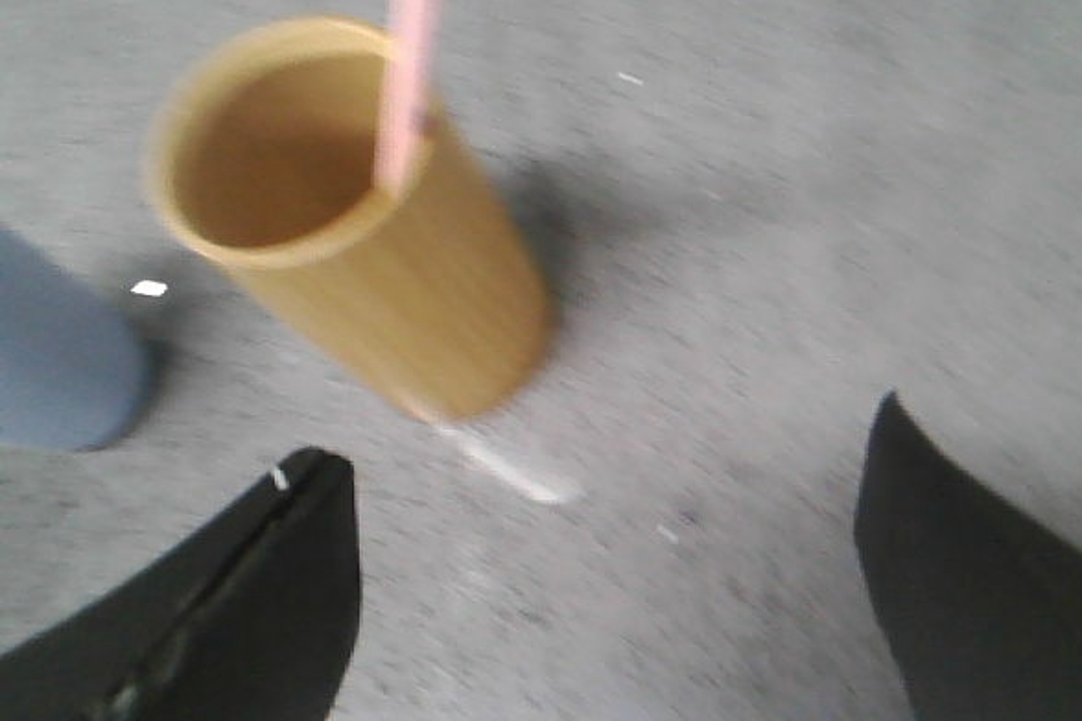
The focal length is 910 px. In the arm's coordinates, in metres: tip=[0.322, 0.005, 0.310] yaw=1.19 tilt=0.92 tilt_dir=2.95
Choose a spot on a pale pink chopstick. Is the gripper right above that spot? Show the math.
Pale pink chopstick: pixel (413, 13)
Spot straight below the gripper: (761, 680)
Error right in the picture ≈ -0.047 m
Error up in the picture ≈ 0.121 m
Picture right, in the arm's axes = (cos(yaw), sin(yaw)) = (cos(1.19), sin(1.19)) = (0.372, 0.928)
Picture up, in the arm's axes = (-sin(yaw), cos(yaw)) = (-0.928, 0.372)
Move = error right × picture right + error up × picture up = -0.047 × (0.372, 0.928) + 0.121 × (-0.928, 0.372) = (-0.130, 0.001) m
Target = tip + move = (0.322, 0.005) + (-0.130, 0.001) = (0.192, 0.006) m
Distance to move = √((-0.130)² + 0.001²) = 0.130 m
Lined up (within 0.02 m)? 0.130 ≥ 0.02, so no
